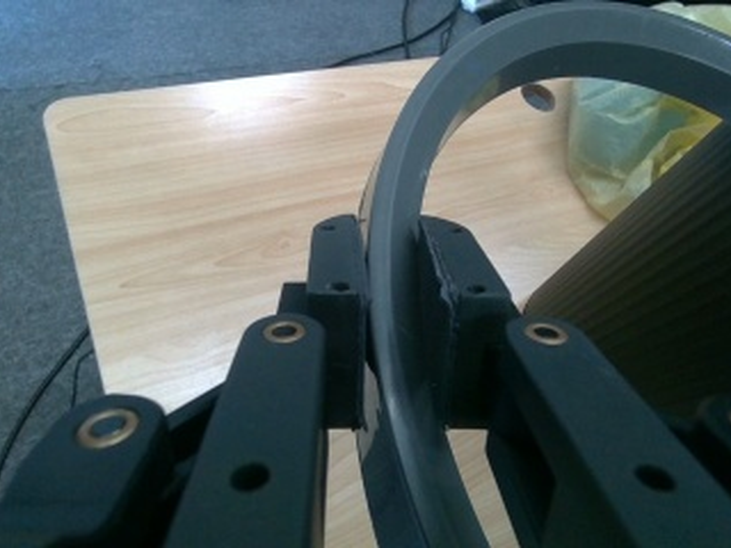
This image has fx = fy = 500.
Estimate how far point column 688, row 87 lies from point column 574, row 53 in the physical scene. Tell me briefly.
Answer: Roughly 45 mm in a straight line.
Estimate how far point column 158, row 204 lies from point column 707, row 437 in the physical scene. Tell me briefly.
Answer: Roughly 434 mm in a straight line.
Estimate how far point column 284, row 197 lies from point column 302, row 138 in the physical scene. Tell me briefly.
Answer: Roughly 77 mm in a straight line.
